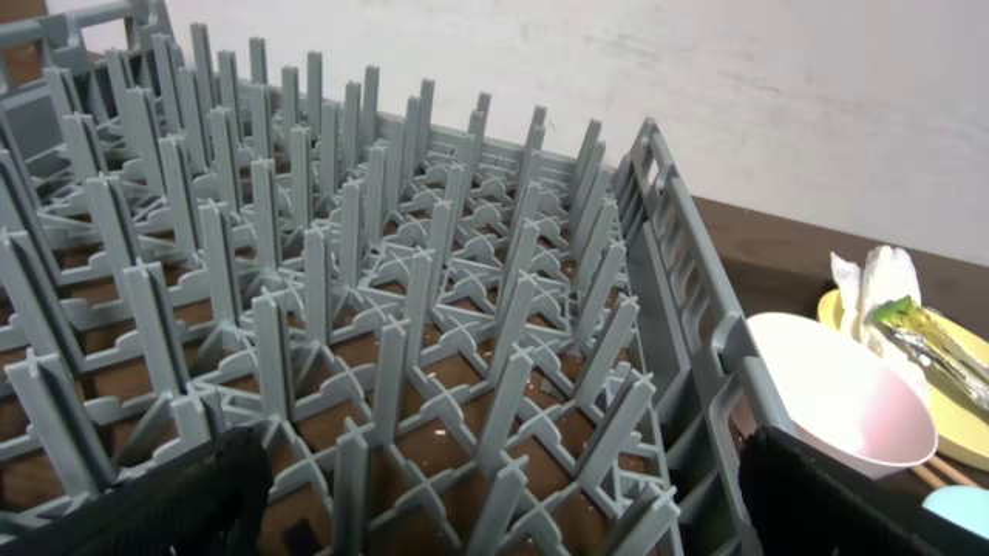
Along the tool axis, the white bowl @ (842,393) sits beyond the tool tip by 7.8 inches.
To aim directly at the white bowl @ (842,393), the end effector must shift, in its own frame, down.
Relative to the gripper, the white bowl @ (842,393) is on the right.
